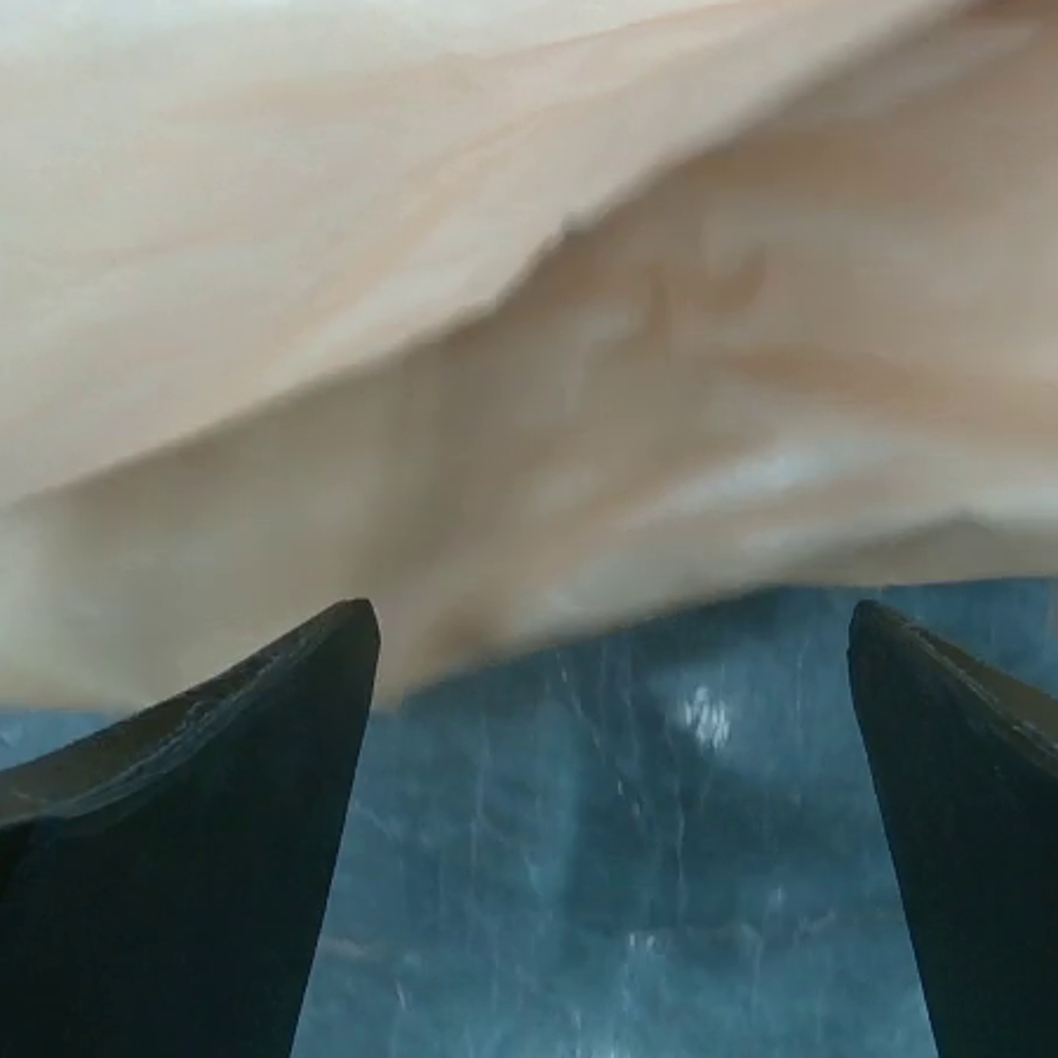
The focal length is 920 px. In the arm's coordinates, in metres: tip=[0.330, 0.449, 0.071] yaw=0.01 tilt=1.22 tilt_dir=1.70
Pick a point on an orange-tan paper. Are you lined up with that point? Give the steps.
Orange-tan paper: at (1000, 283)
Spot straight below the gripper: (690, 669)
Error right in the picture: about 0.069 m
Error up in the picture: about 0.066 m
Picture right, in the arm's axes = (cos(yaw), sin(yaw)) = (cos(0.01), sin(0.01)) = (1.000, 0.010)
Picture up, in the arm's axes = (-sin(yaw), cos(yaw)) = (-0.010, 1.000)
Move = error right * picture right + error up * picture up = 0.069 * (1.000, 0.010) + 0.066 * (-0.010, 1.000) = (0.068, 0.067) m
Target = tip + move = (0.330, 0.449) + (0.068, 0.067) = (0.398, 0.516) m
Distance to move = sqrt(0.068^2 + 0.067^2) = 0.095 m
Lined up (within 0.02 m)? 0.095 >= 0.02, so no
